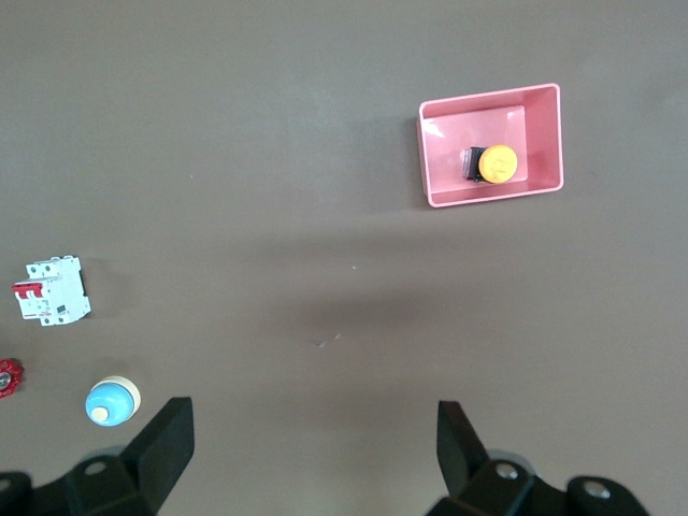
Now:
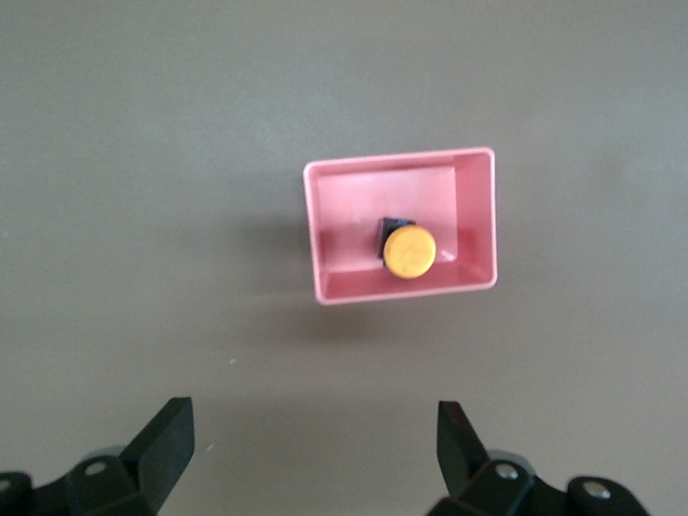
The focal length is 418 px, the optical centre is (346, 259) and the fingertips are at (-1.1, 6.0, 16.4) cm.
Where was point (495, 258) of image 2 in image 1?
[561, 168]
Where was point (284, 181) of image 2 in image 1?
[393, 125]
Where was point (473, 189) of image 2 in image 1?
[543, 118]
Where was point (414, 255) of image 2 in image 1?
[501, 165]
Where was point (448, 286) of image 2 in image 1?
[527, 191]
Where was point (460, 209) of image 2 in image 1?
[530, 138]
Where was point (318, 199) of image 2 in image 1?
[426, 132]
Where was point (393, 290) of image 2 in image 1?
[486, 195]
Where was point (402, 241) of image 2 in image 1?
[492, 155]
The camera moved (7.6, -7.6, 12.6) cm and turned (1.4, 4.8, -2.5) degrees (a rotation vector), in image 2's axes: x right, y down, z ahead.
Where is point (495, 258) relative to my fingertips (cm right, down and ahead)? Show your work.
Same point in image 1: (561, 168)
Lens distortion: small
Without the rotation = (561, 168) rotated by (-1.4, -4.8, 2.5) degrees = (521, 190)
Parallax in y = 190 - 258 = -68 px
Pixels from centre = 190 - 259 = -69 px
Depth = (focal length * move down - pixels from centre * move ahead) / parallax = (418 * (-7.6) - (-69) * 12.6) / (-68) = (-3176.8 - (-869.4)) / (-68) = -2307.4 / (-68) = 33.9 cm
Right of the camera = (x - centre x) * depth / focal length = (495 - 346) * 33.9 / 418 = 12.1 cm
Down from the camera = (y - centre y) * depth / focal length = (258 - 259) * 33.9 / 418 = -0.1 cm
Offset = (right, down, depth) - fingertips = (12.1, -0.1, 33.9) - (-1.1, 6.0, 16.4) = (13.2, -6.1, 17.5) cm
Between the fingers? no
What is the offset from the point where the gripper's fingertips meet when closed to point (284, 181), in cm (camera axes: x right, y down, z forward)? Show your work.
Same point in image 1: (393, 125)
Lens distortion: small
Without the rotation = (393, 125) rotated by (-1.4, -4.8, 2.5) degrees = (363, 138)
Parallax in x = 363 - 284 = 79 px
Pixels from centre = 363 - 346 = 17 px
Depth = (focal length * move right - pixels from centre * move ahead) / parallax = (418 * 7.6 - 17 * 12.6) / 79 = (3176.8 - 214.2) / 79 = 2962.6 / 79 = 37.5 cm
Right of the camera = (x - centre x) * depth / focal length = (284 - 346) * 37.5 / 418 = -5.6 cm
Down from the camera = (y - centre y) * depth / focal length = (181 - 259) * 37.5 / 418 = -7.0 cm
Offset = (right, down, depth) - fingertips = (-5.6, -7.0, 37.5) - (-1.1, 6.0, 16.4) = (-4.5, -13.0, 21.1) cm
Between the fingers? no
